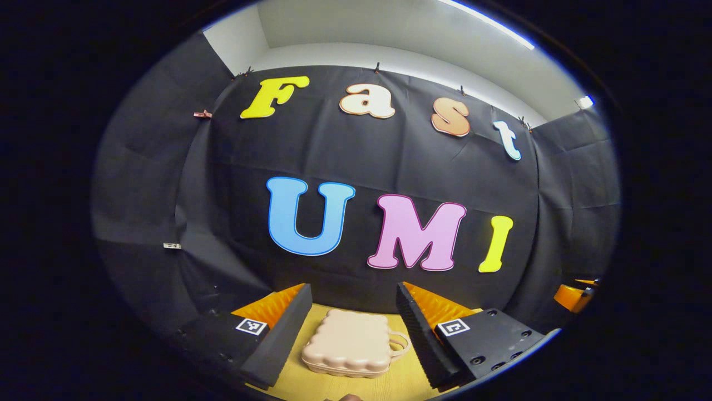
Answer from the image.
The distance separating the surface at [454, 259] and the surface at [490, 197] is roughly 339 millimetres.
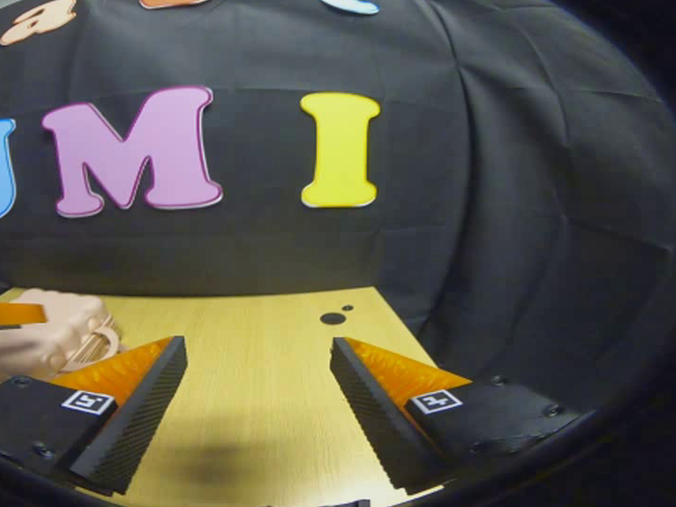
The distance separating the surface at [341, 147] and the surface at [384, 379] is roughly 527 millimetres.
